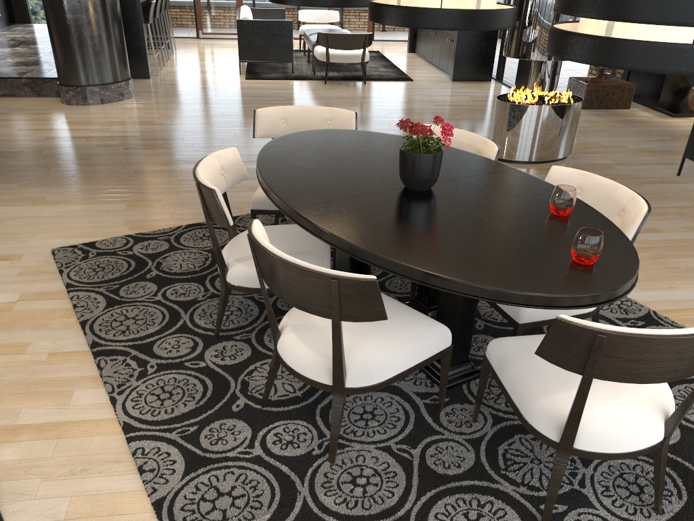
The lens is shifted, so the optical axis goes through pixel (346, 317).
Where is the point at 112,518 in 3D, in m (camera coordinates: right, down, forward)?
(-0.78, 0.67, 1.99)

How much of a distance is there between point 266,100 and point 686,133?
4963 millimetres

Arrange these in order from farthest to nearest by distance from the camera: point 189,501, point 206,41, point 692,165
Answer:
point 206,41 > point 692,165 > point 189,501

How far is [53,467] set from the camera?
2.18 metres

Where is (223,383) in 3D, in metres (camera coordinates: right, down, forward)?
(-0.54, 0.28, 2.60)

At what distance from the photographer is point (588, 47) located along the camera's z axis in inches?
56.3

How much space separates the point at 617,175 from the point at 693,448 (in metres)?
3.65

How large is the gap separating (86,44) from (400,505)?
6732 millimetres

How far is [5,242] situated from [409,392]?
2.82 m

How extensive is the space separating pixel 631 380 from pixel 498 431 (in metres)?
0.78

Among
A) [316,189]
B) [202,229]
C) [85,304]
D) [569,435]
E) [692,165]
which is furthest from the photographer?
[692,165]

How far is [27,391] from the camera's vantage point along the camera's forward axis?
100.0 inches

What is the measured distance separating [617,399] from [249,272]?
1.58 meters

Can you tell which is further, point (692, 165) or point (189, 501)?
point (692, 165)

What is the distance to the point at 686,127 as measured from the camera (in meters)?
6.98

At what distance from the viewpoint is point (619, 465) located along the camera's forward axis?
2251 millimetres

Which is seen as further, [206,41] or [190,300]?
[206,41]

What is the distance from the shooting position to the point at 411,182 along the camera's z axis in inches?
99.1

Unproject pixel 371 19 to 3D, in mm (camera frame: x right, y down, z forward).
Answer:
(87, -1083, 2172)

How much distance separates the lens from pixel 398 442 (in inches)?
91.1

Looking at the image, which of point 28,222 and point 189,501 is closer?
point 189,501

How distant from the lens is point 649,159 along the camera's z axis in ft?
19.0

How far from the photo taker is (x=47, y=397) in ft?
8.24
